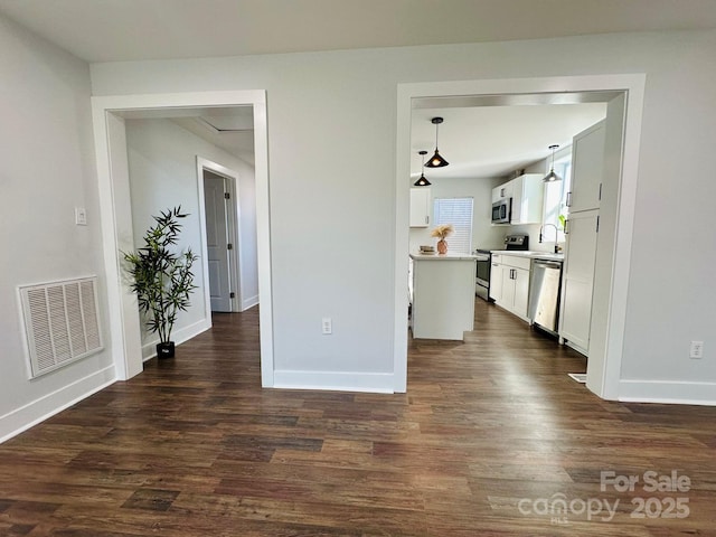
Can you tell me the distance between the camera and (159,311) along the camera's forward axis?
2.93 meters

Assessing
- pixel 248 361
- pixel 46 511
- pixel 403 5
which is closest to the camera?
pixel 46 511

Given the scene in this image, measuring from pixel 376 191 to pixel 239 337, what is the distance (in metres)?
2.50

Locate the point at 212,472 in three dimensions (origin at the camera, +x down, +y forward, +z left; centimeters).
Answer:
(100, 148, 71)

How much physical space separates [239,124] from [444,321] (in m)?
3.11

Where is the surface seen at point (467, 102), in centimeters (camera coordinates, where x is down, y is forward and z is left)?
(-115, 209, -75)

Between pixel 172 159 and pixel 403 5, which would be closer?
pixel 403 5

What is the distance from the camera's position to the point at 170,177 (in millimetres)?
3219

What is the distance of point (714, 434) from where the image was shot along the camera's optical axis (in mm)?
1771

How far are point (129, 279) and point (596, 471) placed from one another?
11.1 feet

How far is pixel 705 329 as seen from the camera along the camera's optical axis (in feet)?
6.77

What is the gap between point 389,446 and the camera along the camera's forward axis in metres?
1.67

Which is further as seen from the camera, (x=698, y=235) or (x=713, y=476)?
(x=698, y=235)

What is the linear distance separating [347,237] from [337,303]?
50cm

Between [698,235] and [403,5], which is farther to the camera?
[698,235]

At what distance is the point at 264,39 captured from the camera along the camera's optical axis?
1944mm

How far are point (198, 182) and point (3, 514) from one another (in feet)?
10.5

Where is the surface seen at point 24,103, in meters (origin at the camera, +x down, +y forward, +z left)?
(-1.00, 1.83, 2.02)

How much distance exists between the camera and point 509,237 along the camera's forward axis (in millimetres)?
5844

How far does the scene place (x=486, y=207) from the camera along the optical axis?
6.53 metres

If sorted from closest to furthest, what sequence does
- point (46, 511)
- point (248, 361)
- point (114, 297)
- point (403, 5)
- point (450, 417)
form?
point (46, 511)
point (403, 5)
point (450, 417)
point (114, 297)
point (248, 361)

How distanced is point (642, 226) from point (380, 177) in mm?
1780

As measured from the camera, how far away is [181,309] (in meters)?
3.10
